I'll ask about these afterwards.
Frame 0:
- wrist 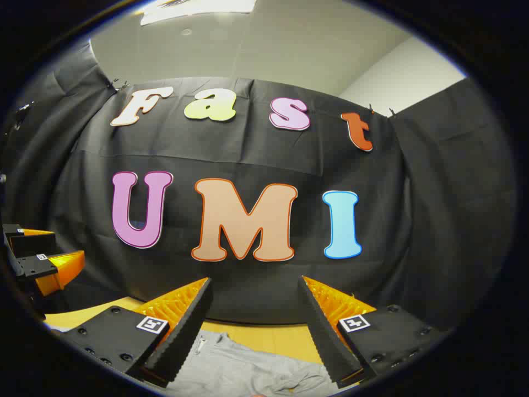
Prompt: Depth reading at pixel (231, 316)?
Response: 52.4 centimeters.

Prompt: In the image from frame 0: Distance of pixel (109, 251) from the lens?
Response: 48.8 centimeters.

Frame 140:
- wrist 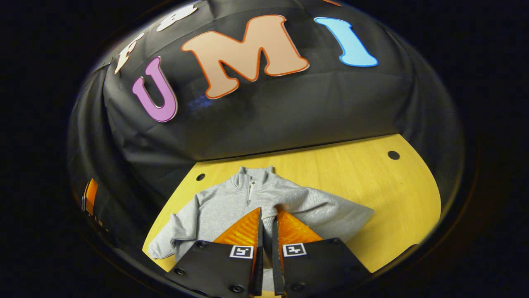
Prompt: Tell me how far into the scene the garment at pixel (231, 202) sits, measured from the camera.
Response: 40.2 centimeters.

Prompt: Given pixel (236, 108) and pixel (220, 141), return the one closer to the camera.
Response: Pixel (236, 108).

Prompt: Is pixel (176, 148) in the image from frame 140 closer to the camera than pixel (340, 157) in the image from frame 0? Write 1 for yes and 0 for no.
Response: 1

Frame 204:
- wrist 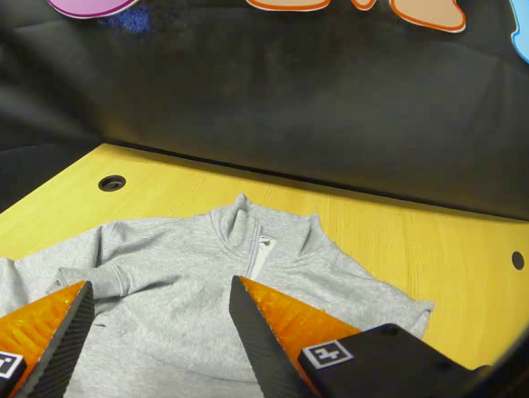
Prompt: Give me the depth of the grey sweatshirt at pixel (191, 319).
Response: 29.6 centimeters.

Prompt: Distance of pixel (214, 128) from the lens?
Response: 48.8 centimeters.

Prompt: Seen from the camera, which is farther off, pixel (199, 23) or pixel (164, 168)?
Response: Pixel (164, 168).

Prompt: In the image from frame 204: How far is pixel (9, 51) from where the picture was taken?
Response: 33.4 centimeters.

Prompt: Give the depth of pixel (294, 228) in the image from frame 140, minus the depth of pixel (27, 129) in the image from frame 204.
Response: -38.0 centimeters.

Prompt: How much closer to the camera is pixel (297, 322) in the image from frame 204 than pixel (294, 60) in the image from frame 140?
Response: 19.9 centimeters.

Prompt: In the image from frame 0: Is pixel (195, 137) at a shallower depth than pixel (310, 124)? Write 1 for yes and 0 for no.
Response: 1

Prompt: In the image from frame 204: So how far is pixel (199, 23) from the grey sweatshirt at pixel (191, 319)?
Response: 44.8 centimeters.

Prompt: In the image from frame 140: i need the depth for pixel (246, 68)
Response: 33.5 centimeters.

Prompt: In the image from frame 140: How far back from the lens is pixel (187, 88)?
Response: 37.7 centimeters.

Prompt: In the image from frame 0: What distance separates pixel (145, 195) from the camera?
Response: 54.9 centimeters.

